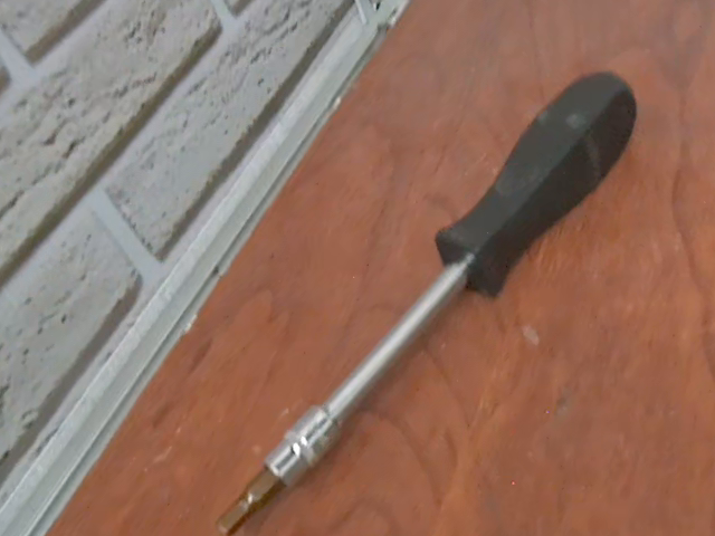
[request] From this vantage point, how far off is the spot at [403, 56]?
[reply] Approx. 397 millimeters.
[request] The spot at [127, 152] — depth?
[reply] Approx. 344 millimeters.
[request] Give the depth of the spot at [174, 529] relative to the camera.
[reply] Approx. 236 millimeters.
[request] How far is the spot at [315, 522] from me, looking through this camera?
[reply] Approx. 212 millimeters.
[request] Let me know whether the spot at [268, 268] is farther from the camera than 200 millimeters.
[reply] Yep.
